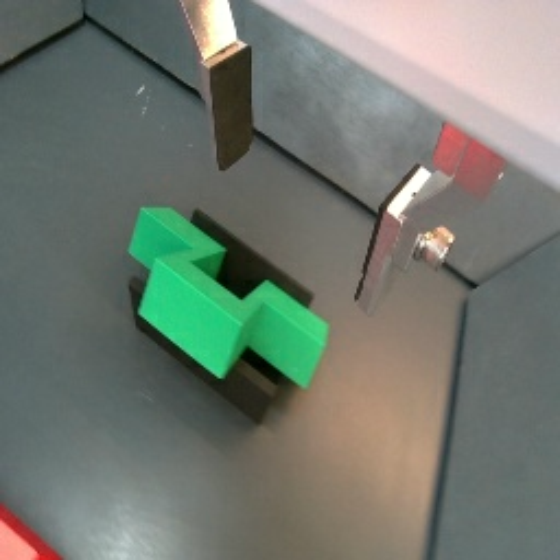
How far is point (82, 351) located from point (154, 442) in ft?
0.264

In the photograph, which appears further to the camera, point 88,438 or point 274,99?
point 274,99

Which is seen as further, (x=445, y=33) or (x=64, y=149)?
(x=64, y=149)

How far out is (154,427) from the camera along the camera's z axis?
253mm

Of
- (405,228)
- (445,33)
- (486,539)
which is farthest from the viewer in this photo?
(486,539)

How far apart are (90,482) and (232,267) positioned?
0.159 m

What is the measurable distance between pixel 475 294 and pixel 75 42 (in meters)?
0.528

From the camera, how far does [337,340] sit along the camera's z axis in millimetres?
321

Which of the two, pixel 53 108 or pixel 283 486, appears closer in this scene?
pixel 283 486

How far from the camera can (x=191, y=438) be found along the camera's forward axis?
10.05 inches

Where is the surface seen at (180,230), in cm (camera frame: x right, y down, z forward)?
(-7.3, -3.1, 27.1)

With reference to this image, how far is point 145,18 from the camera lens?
430 millimetres

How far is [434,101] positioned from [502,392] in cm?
30.0

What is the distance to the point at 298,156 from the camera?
41.1cm

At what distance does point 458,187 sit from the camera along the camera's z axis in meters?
0.092

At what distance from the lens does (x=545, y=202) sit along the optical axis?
1.204ft

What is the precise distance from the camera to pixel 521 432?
26.9 cm

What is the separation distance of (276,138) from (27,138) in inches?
10.40

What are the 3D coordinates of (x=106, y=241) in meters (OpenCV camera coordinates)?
(-0.153, -0.028, 0.312)

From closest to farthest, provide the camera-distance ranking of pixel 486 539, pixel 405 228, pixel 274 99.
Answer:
1. pixel 405 228
2. pixel 486 539
3. pixel 274 99

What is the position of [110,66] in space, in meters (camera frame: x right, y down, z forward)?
(-0.202, -0.201, 0.422)

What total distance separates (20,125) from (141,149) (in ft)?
0.391

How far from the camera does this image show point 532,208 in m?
0.370
